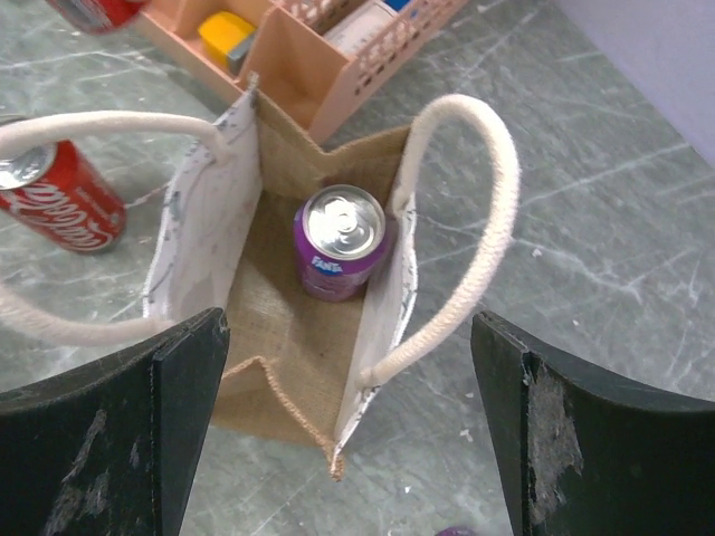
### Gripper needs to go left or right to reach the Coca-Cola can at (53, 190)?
left

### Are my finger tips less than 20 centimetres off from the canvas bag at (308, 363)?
no

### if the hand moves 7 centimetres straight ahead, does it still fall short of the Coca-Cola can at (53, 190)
yes

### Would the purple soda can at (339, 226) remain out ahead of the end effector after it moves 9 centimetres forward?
yes

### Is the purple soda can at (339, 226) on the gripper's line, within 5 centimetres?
no

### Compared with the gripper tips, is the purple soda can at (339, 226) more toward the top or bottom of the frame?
top

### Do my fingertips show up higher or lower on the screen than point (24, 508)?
higher

